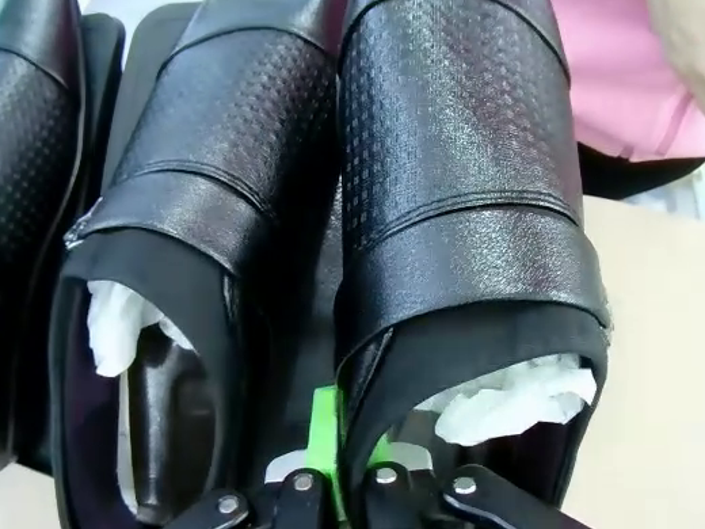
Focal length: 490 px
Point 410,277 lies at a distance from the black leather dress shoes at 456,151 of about 3.3 centimeters.
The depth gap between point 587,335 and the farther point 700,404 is 17.8 centimeters.
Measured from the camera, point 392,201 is 11.6 centimeters away.
